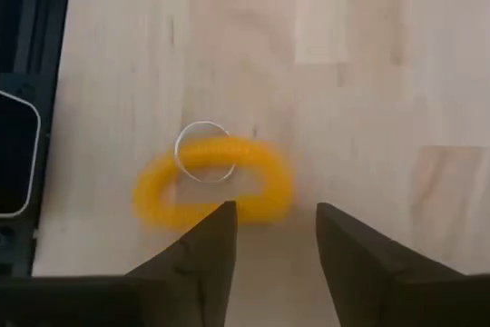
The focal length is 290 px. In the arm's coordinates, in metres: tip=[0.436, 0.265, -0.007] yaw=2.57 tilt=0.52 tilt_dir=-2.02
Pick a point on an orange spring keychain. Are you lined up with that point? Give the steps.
Orange spring keychain: pixel (211, 186)
Where the gripper would land: (278, 214)
Error right in the picture ≈ -0.027 m
Error up in the picture ≈ 0.011 m
Picture right, in the arm's axes = (cos(yaw), sin(yaw)) = (cos(2.57), sin(2.57)) = (-0.841, 0.541)
Picture up, in the arm's axes = (-sin(yaw), cos(yaw)) = (-0.541, -0.841)
Move = error right × picture right + error up × picture up = -0.027 × (-0.841, 0.541) + 0.011 × (-0.541, -0.841) = (0.017, -0.024) m
Goal = tip + move = (0.436, 0.265) + (0.017, -0.024) = (0.453, 0.241) m
Distance to move = √(0.017² + (-0.024)²) = 0.029 m
Lined up (within 0.02 m)? 0.029 ≥ 0.02, so no
